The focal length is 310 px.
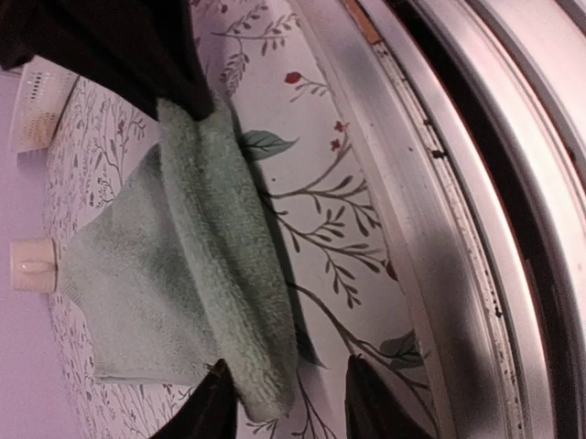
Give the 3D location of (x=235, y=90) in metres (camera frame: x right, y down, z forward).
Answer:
(-0.027, -0.062, 0.145)

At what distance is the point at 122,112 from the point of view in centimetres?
24.5

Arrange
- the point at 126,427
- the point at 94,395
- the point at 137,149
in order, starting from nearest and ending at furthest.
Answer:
the point at 137,149 < the point at 126,427 < the point at 94,395

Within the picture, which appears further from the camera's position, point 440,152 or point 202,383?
point 440,152

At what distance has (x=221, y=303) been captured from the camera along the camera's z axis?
0.099 meters

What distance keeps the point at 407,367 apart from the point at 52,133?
0.730m

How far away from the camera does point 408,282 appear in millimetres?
90

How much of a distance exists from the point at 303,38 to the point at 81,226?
1.086 ft

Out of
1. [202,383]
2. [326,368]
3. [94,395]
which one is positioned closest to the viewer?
[202,383]

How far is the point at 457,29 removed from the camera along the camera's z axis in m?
0.080

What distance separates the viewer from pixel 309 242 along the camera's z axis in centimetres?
11.3

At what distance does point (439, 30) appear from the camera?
8.7 cm

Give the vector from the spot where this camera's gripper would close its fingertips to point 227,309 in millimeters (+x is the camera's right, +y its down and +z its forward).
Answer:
(-21, -21, 4)

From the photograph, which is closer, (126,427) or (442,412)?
(442,412)

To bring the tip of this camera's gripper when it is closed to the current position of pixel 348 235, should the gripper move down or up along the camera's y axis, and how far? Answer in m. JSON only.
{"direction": "up", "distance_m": 0.045}

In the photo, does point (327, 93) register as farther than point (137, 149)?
No

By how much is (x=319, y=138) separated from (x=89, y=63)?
91 millimetres

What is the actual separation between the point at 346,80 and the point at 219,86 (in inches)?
2.84

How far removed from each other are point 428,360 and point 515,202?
0.059m

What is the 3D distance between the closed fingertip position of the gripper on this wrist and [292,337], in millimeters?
14

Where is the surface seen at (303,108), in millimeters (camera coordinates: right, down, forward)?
(5, -42, 118)

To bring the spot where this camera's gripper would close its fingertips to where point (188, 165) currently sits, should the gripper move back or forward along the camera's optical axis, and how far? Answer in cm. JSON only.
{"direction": "forward", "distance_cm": 1.8}

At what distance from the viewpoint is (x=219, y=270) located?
10.4 cm

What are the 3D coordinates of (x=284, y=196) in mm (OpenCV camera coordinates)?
(-2, -7, 121)

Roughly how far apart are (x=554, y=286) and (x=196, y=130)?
5.63 inches

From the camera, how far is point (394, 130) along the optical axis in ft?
0.364

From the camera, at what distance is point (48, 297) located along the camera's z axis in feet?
1.651
